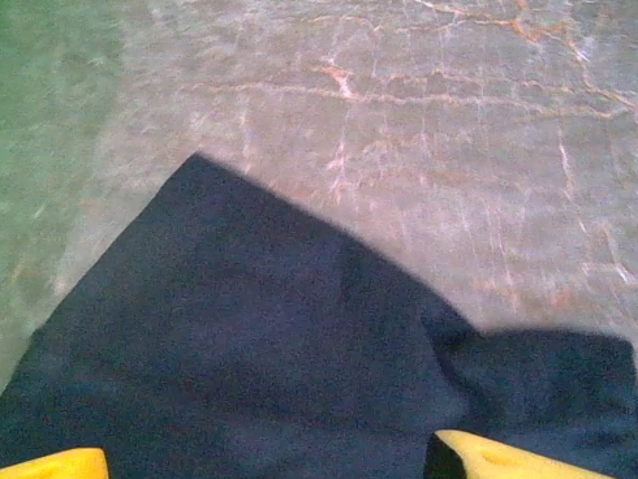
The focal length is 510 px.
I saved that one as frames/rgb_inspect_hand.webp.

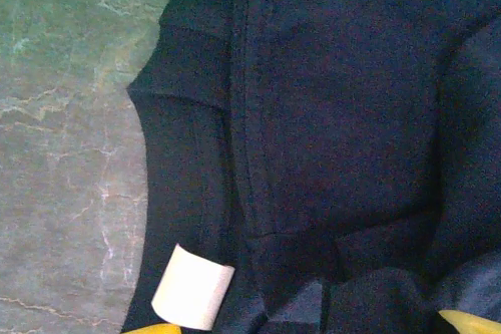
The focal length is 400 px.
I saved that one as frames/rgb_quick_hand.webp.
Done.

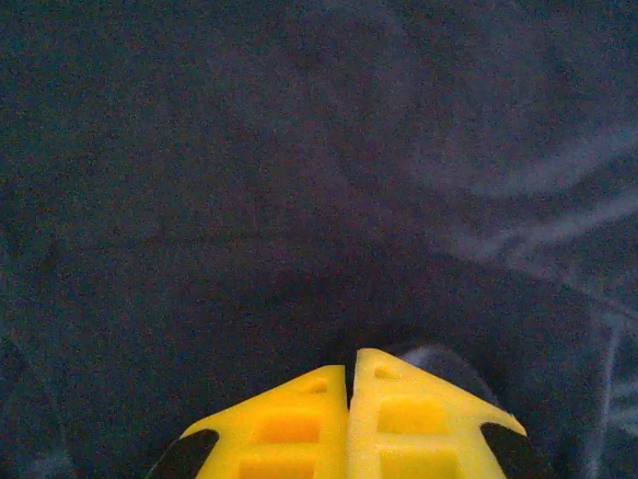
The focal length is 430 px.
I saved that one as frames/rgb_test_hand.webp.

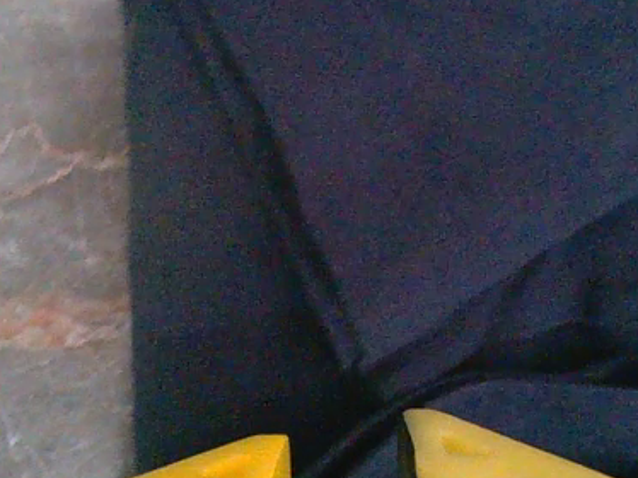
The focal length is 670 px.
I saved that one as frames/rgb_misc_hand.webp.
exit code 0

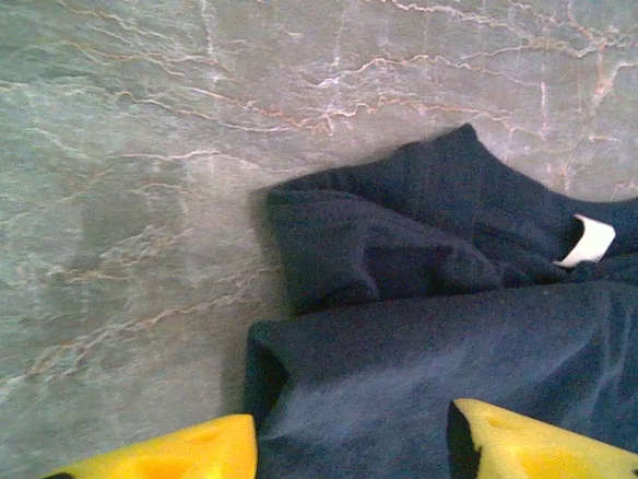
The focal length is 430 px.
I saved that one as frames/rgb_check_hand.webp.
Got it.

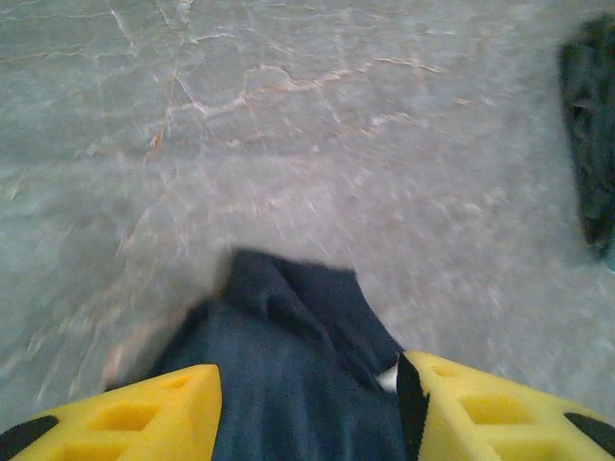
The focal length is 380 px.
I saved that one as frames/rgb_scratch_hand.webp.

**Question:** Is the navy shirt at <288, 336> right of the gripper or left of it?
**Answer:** Left.

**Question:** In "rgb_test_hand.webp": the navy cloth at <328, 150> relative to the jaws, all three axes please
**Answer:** 0.7 centimetres left, 3.5 centimetres up and 5.2 centimetres forward in the hand's frame.

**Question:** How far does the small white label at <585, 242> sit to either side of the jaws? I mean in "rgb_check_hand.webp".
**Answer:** 10.6 centimetres right, more or less.

